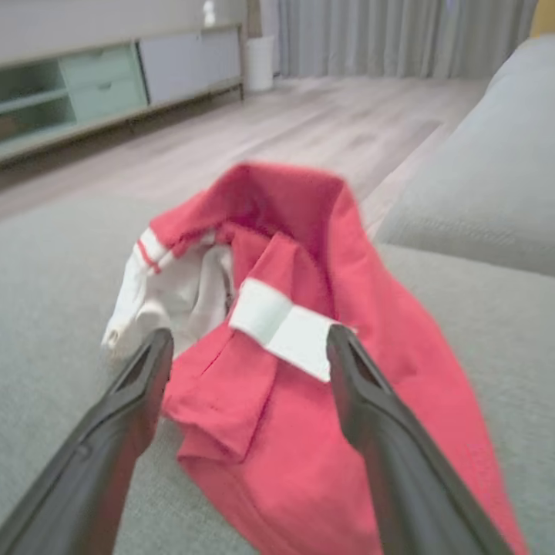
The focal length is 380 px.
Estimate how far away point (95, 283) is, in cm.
31.0
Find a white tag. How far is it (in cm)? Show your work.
Pixel: (290, 328)
Endpoints: (274, 354), (299, 306)
Size in the image = sqrt((299 - 274)^2 + (354 - 306)^2) = 54 px
True size: about 2.6 cm
Distance from the camera = focal length * true size / size in the image = 380 * 2.6 / 54 = 18.3 cm
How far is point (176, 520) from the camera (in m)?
0.16
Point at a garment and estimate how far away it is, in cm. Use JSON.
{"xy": [269, 459], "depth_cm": 14.7}
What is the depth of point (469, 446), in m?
0.15
